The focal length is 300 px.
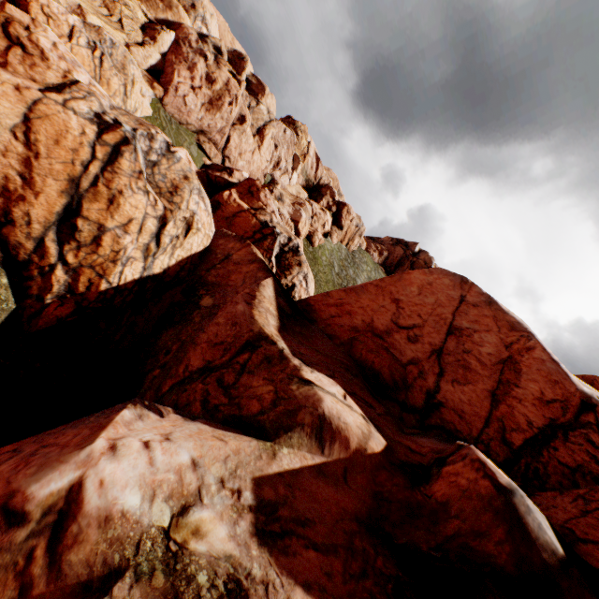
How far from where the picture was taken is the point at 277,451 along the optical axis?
8.12 meters

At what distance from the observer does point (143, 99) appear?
67.5 ft

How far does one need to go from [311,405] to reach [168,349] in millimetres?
7882

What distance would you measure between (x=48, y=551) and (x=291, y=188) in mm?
43508

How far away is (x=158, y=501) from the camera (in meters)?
5.57

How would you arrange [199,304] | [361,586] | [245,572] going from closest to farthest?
[245,572] < [361,586] < [199,304]

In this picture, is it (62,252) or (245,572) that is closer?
(245,572)

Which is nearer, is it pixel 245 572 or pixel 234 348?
pixel 245 572

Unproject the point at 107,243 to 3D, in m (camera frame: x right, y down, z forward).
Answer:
(-7.98, -2.31, 12.42)

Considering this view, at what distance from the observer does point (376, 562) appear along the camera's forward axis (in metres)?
6.87

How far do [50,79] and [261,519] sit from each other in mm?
16774

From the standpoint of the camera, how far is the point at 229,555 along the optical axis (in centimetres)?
561

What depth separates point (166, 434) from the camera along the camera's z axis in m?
6.68

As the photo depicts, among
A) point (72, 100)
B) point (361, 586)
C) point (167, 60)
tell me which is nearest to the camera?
point (361, 586)

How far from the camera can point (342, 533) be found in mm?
7262

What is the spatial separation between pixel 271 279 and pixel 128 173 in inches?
320

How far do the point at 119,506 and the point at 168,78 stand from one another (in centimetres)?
2768

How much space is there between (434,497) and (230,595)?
6.43 meters

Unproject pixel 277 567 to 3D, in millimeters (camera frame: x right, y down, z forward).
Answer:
(-426, 5197, 5805)

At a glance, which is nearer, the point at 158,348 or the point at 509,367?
the point at 158,348

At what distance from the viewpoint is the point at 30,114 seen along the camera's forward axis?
10750 mm

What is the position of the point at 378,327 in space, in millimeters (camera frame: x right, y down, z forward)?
(5347, 1867, 20250)

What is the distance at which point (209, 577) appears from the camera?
5.14 m
